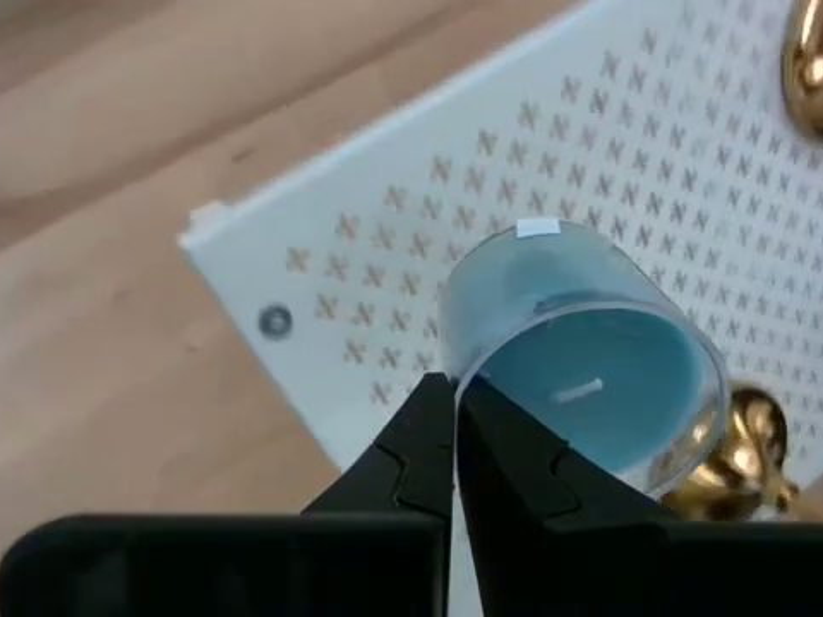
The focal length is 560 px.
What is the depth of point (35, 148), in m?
0.25
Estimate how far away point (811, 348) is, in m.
0.23
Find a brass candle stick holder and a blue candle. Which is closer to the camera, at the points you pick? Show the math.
Brass candle stick holder: at (736, 482), depth ≈ 21.0 cm
Blue candle: at (564, 328), depth ≈ 10.7 cm
Compare the depths: 10.7 < 21.0
Closer to the camera: blue candle
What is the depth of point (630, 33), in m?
0.17
